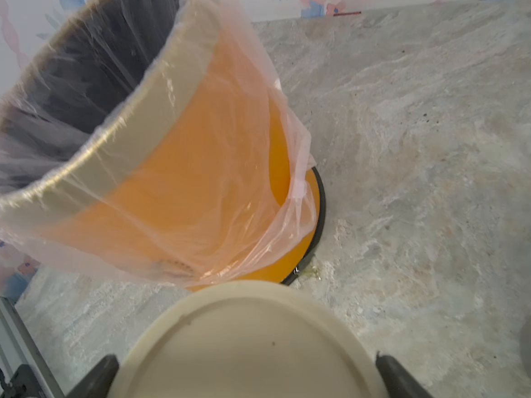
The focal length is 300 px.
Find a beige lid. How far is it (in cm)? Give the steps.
Position in the image: (248, 385)
Opposite edges: (116, 376), (379, 376)
Span in the image = 379 - 116 = 263 px
Physical span ≈ 7.4 cm
Depth = focal length · physical span / span in the image = 300 · 7.4 / 263 = 8.4 cm
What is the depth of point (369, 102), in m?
0.421
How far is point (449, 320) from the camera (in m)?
0.275
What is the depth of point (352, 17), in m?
0.510
